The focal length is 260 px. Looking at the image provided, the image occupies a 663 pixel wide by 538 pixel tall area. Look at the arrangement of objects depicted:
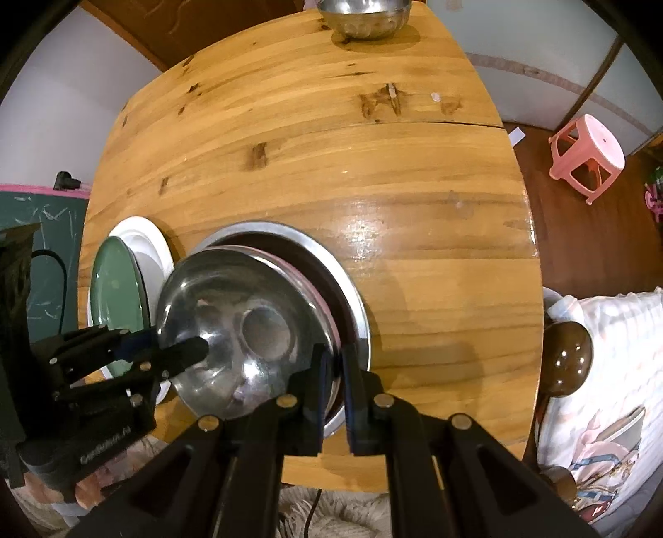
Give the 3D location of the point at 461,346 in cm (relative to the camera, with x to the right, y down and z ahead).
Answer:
(9.5, 4.5, 16.6)

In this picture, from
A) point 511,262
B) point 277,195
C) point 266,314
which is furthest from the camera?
point 277,195

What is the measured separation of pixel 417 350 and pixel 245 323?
12.1 cm

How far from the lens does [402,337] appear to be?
0.176 metres

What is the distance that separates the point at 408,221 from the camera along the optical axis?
0.592ft

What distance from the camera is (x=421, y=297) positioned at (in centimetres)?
17.5

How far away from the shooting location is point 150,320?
189 millimetres

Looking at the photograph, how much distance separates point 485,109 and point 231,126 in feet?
0.882

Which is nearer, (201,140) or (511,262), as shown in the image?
(511,262)

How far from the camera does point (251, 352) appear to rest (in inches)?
5.99

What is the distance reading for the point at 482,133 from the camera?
16.9cm

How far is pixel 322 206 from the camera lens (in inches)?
7.71

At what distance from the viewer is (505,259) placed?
162 mm

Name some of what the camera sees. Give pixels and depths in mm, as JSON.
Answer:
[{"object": "round wooden bench", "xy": [314, 157], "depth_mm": 201}]

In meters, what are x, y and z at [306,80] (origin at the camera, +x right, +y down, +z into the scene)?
(-0.029, -0.225, 0.211)

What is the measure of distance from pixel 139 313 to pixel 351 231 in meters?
0.203

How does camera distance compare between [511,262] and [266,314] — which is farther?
[511,262]

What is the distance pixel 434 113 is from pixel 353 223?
0.446 feet
